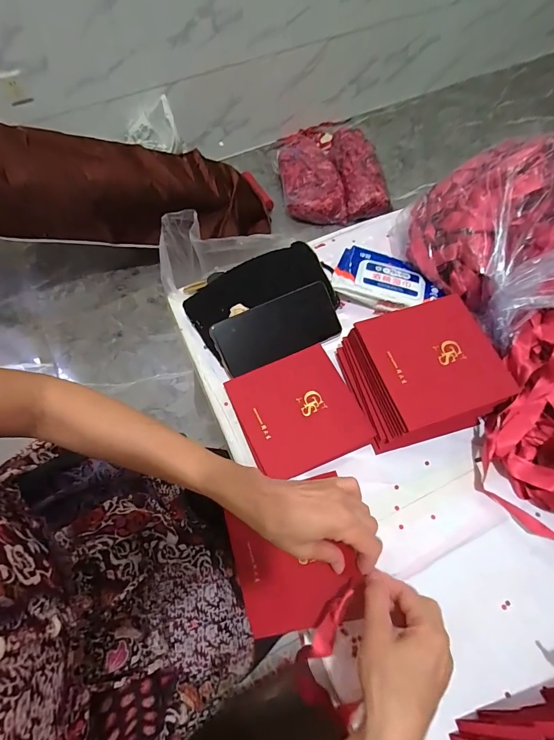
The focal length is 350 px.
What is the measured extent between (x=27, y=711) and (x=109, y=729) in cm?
18.8

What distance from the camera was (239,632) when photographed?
44.4 cm

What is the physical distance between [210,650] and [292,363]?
37.6 cm

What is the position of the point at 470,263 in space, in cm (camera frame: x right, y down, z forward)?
(24.8, -13.4, 47.5)

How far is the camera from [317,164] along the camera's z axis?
161.6cm

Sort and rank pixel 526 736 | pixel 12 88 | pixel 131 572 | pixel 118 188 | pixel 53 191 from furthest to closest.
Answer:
pixel 12 88 > pixel 118 188 > pixel 53 191 > pixel 131 572 > pixel 526 736

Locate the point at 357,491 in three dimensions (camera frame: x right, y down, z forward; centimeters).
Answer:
(7.8, 12.1, 34.2)

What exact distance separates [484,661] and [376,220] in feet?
1.905

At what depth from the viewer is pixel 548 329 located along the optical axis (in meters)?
0.434

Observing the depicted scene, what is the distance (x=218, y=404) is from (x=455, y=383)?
0.915 ft

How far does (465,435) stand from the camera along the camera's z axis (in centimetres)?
43.9

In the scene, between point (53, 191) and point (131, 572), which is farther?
point (53, 191)

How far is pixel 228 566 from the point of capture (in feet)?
1.624

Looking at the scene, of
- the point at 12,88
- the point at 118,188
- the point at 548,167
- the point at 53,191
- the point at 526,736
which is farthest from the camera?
the point at 12,88

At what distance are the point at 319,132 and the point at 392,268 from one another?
1631 millimetres

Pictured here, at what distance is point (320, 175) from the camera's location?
1.608 metres

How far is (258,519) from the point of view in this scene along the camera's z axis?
11.96 inches

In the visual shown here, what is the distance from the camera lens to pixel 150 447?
1.012 feet

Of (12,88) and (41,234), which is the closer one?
(41,234)

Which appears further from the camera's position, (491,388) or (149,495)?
(149,495)

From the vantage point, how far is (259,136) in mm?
1784

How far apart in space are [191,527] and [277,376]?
252 mm

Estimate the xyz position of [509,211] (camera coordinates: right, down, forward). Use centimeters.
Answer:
(28.3, -19.1, 45.7)
